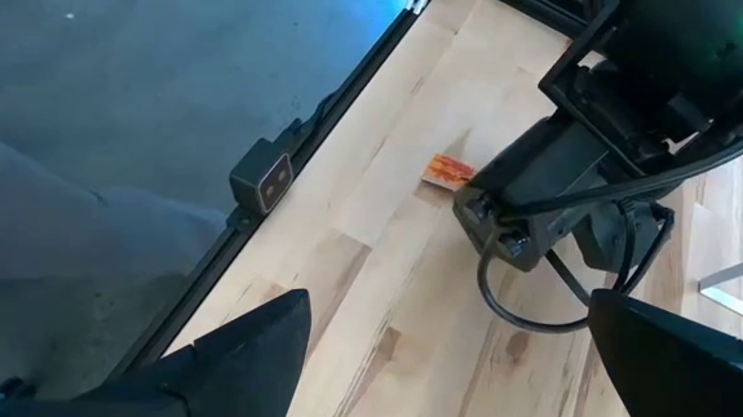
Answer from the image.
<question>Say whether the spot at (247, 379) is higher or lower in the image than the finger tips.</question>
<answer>lower</answer>
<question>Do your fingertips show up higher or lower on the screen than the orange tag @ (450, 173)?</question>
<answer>lower</answer>
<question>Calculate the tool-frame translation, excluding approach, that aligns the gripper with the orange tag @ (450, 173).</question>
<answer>0.8 in right, 1.6 in down</answer>
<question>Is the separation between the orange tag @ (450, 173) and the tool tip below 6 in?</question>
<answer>no</answer>
